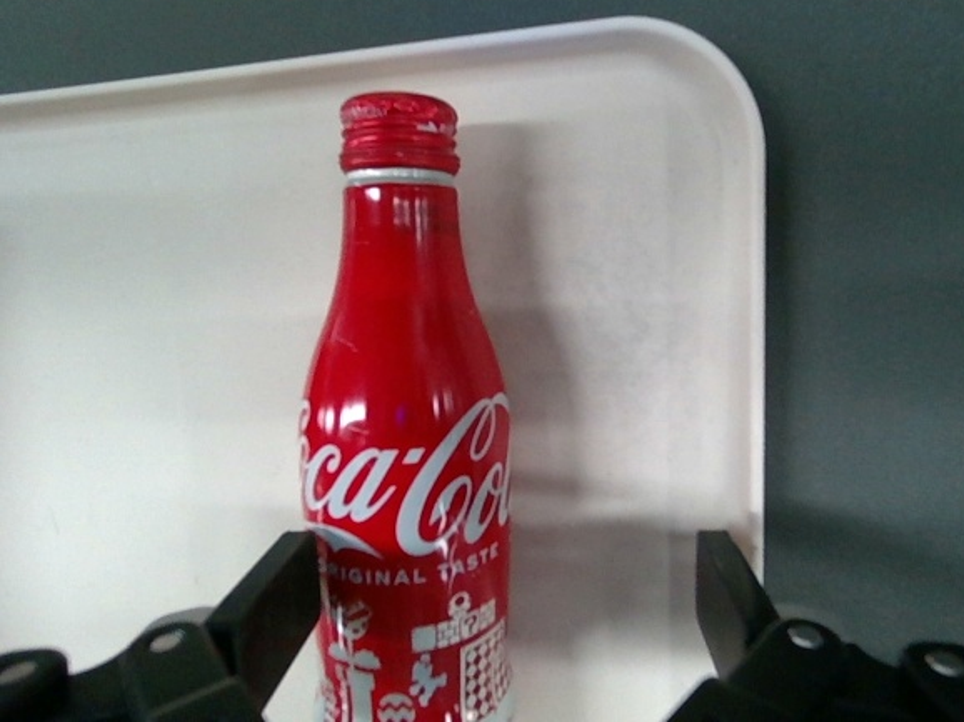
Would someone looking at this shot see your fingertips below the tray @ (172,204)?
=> Yes.
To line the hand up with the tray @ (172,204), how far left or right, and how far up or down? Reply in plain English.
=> The offset is 11.1 cm to the left and 8.4 cm up.
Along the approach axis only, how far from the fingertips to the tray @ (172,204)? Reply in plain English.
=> Close to 6.4 cm.
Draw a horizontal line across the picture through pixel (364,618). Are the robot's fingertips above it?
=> Yes.
